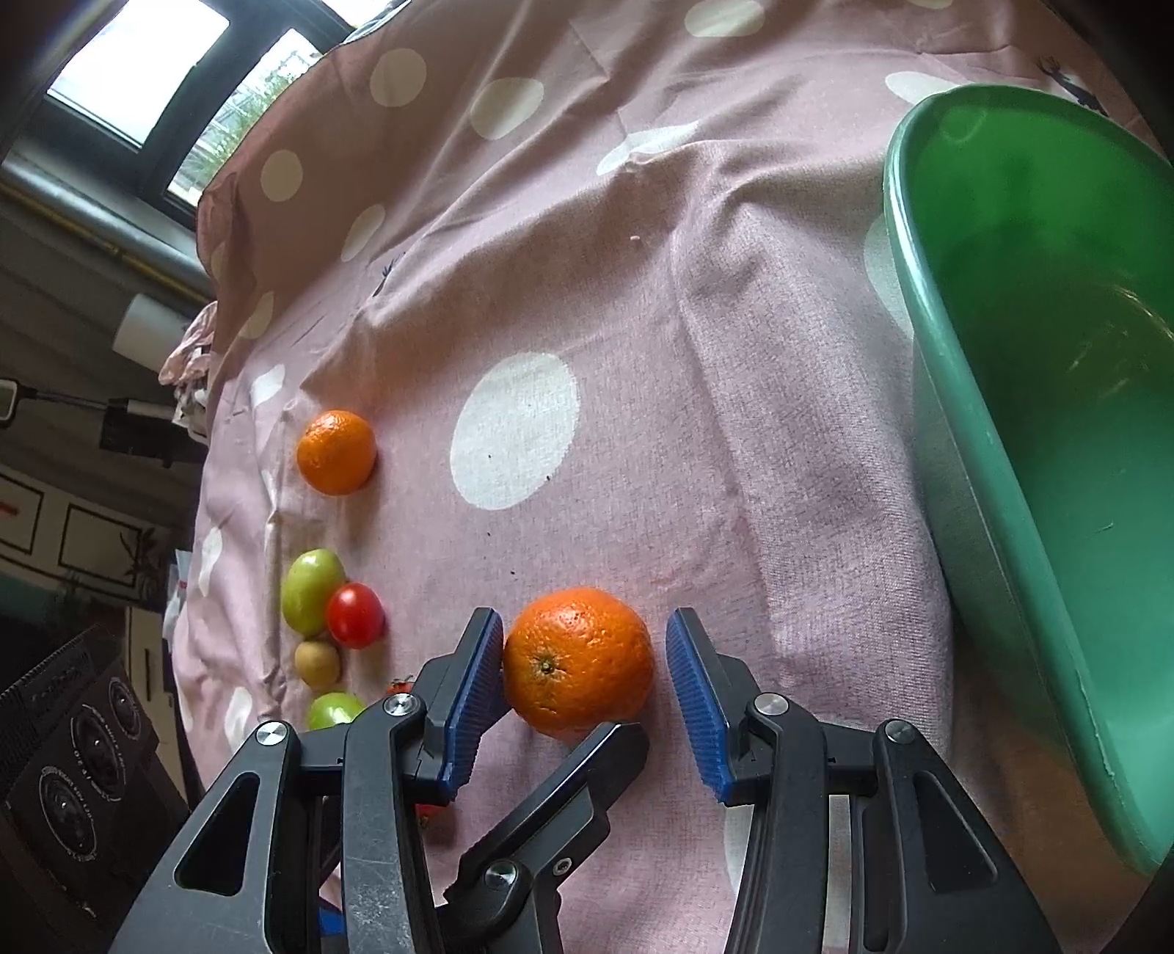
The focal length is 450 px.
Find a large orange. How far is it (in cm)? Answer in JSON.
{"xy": [577, 657], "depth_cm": 10.8}
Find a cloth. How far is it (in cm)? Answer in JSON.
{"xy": [585, 249], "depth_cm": 17.6}
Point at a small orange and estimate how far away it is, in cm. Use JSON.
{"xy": [336, 448], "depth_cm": 20.7}
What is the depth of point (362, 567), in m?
0.214
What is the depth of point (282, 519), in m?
0.221
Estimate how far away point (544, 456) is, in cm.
17.6
